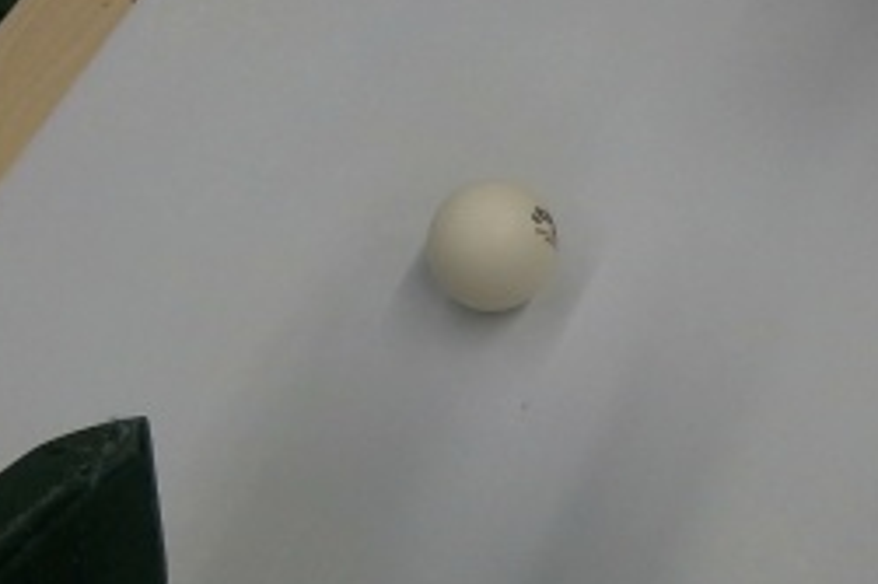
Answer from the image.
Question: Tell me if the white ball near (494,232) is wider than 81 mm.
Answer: No.

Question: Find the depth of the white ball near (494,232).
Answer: Around 225 mm.

